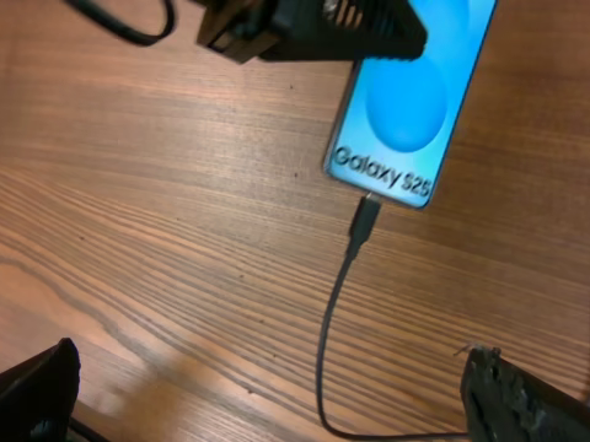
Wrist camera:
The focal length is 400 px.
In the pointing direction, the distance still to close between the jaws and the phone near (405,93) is 14.7 cm.
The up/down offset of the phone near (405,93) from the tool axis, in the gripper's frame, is 4.5 cm up.
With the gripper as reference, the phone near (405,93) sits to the right.
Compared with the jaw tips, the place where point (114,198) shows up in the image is higher.
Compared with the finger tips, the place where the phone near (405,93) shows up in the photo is higher.
